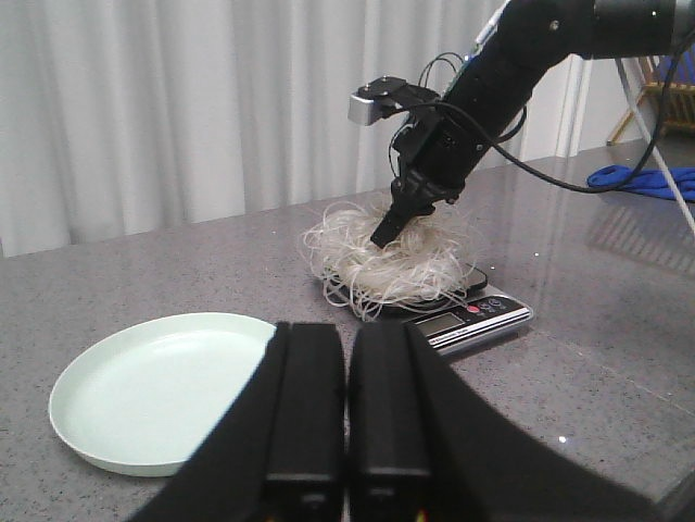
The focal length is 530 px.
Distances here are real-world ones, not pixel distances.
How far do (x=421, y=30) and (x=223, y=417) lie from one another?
0.946m

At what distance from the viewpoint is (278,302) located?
559 mm

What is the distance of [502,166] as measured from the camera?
3.715 ft

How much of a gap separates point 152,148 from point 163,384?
0.412 meters

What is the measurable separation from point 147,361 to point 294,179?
1.528 ft

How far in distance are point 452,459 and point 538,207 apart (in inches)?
34.06

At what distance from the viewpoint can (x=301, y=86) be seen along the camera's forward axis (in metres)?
0.816

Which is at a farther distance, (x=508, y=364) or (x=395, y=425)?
(x=508, y=364)

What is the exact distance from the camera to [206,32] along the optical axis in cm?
71.9

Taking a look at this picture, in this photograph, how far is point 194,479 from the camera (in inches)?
2.58

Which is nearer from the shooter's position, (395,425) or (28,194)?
(395,425)

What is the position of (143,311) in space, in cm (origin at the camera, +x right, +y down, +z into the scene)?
(-20.6, 7.5, 53.8)

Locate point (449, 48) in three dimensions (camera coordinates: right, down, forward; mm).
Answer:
(184, -345, 981)

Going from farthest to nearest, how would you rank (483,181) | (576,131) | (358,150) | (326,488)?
1. (576,131)
2. (483,181)
3. (358,150)
4. (326,488)

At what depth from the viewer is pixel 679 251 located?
0.710 meters

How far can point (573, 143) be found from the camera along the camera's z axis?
1.227 meters

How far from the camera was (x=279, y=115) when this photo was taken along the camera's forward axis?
834mm

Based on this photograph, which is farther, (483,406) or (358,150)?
(358,150)

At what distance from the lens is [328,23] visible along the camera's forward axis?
831 mm

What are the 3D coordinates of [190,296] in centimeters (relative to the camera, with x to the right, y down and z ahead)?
(-16.8, 6.3, 56.9)

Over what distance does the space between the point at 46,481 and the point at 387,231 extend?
0.314 m

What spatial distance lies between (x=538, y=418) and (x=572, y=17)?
0.939 ft

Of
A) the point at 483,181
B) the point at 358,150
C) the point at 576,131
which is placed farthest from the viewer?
the point at 576,131
